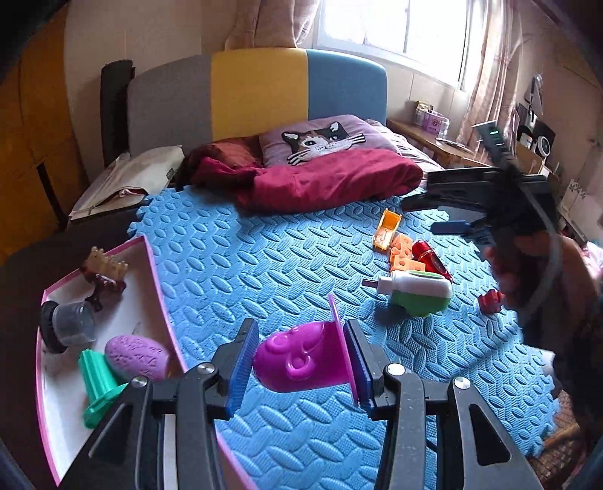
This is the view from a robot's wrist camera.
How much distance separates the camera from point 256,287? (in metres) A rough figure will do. Around 0.24 m.
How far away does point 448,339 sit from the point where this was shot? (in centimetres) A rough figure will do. Around 21 cm.
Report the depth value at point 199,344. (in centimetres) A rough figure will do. Around 19 cm.
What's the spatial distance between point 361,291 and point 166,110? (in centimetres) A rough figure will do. Around 96 cm.
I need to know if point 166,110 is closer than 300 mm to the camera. No.
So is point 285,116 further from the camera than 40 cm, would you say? Yes.
